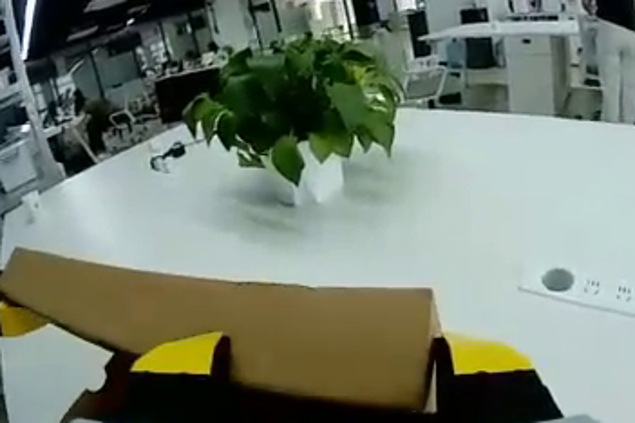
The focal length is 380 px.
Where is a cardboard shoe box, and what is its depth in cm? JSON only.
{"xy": [342, 396], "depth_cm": 9.8}
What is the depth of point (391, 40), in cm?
515.0
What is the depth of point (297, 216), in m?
0.668
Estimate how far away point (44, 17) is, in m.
4.170
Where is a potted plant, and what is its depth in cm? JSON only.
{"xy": [290, 107], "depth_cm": 57.4}
